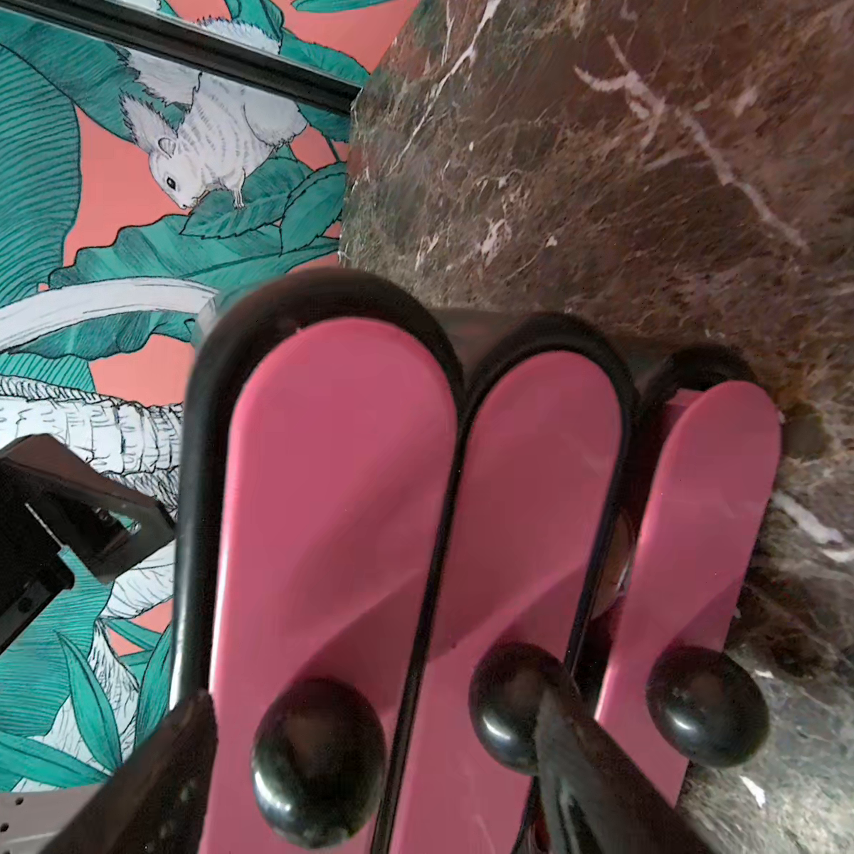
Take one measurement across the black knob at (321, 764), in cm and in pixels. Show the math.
True size ≈ 2.9 cm
Endpoints: (252, 755), (383, 773)
Apparent size = √((383 - 252)² + (773 - 755)²) = 132 px
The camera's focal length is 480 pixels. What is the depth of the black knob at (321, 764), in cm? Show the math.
Distance = focal length · true size / apparent size = 480 · 2.9 / 132 = 10.5 cm
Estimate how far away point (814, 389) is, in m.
0.152
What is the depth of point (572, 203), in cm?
25.6
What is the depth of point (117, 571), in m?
0.200
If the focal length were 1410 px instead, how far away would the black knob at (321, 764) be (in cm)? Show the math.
Distance = focal length · true size / apparent size = 1410 · 2.9 / 132 = 31.0 cm
